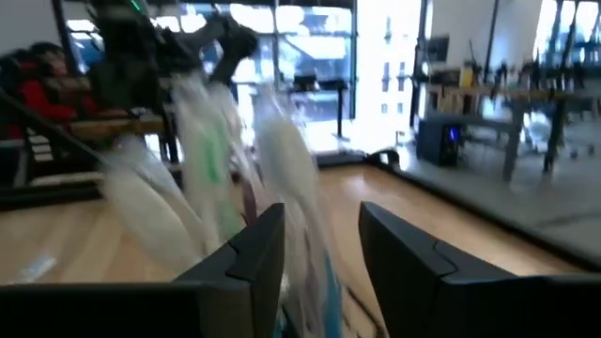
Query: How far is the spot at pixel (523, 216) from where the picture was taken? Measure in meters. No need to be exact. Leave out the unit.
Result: 2.2
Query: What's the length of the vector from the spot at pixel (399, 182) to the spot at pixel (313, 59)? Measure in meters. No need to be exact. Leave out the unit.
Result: 4.2
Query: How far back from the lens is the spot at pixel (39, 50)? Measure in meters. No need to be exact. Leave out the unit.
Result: 1.5
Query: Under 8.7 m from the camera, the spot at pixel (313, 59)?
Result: Yes
